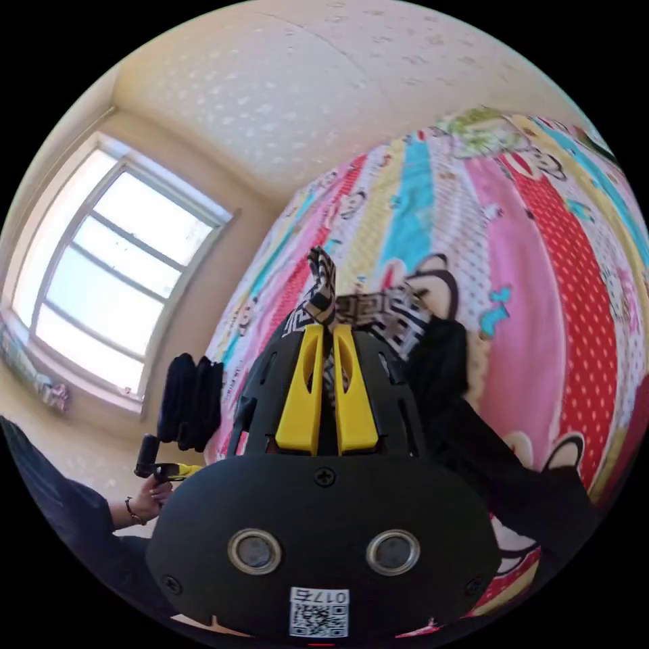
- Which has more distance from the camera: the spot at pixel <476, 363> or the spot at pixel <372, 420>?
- the spot at pixel <476, 363>
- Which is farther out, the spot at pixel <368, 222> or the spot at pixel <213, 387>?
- the spot at pixel <213, 387>
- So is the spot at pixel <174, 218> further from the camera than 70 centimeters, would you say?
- yes
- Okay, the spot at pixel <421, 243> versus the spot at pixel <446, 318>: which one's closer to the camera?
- the spot at pixel <446, 318>
